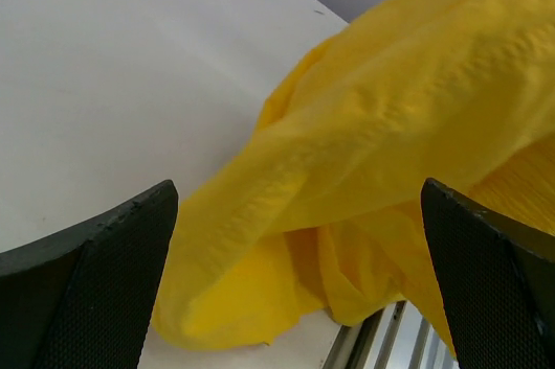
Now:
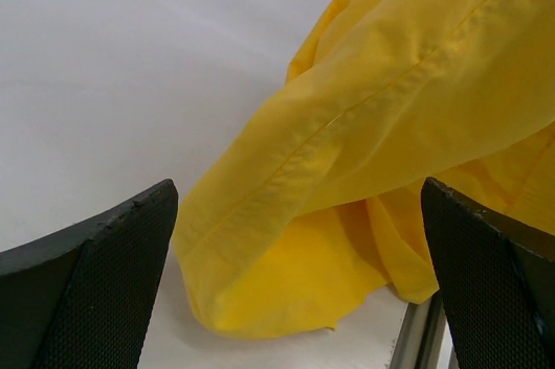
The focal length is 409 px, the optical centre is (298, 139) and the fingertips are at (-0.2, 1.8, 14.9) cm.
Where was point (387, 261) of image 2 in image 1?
[328, 286]
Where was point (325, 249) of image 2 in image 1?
[271, 269]
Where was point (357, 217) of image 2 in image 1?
[304, 246]
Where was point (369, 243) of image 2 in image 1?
[312, 268]
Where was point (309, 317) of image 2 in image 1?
[253, 330]
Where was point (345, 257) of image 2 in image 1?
[289, 281]
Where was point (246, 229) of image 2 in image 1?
[224, 240]
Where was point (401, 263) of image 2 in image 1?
[339, 289]
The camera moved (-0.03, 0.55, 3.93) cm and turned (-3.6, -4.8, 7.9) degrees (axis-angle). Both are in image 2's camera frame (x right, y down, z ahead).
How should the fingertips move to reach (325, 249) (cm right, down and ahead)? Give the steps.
In image 1: (271, 269)
Lens distortion: small
Corrected for the turn = (271, 269) rotated by (3.6, 4.8, -7.9) degrees = (321, 241)
Shift in y = 241 - 249 = -8 px, too small to triangulate
Depth by eye ~ 30.2 cm
Right of the camera = (x - centre x) * depth / focal length = (325 - 298) * 30.2 / 409 = 2.0 cm
Down from the camera = (y - centre y) * depth / focal length = (249 - 139) * 30.2 / 409 = 8.1 cm
From the fingertips = (right, down, depth) - fingertips = (2.0, 8.1, 30.2) - (-0.2, 1.8, 14.9) = (2.2, 6.3, 15.3) cm
Between the fingers? no
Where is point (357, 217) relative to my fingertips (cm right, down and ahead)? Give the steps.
In image 1: (304, 246)
Lens distortion: small
Corrected for the turn = (304, 246) rotated by (3.6, 4.8, -7.9) degrees = (351, 215)
Shift in x = 351 - 357 = -6 px, too small to triangulate
Depth by eye ~ 32.7 cm
Right of the camera = (x - centre x) * depth / focal length = (357 - 298) * 32.7 / 409 = 4.7 cm
Down from the camera = (y - centre y) * depth / focal length = (217 - 139) * 32.7 / 409 = 6.2 cm
From the fingertips = (right, down, depth) - fingertips = (4.7, 6.2, 32.7) - (-0.2, 1.8, 14.9) = (4.9, 4.4, 17.8) cm
Between the fingers? no
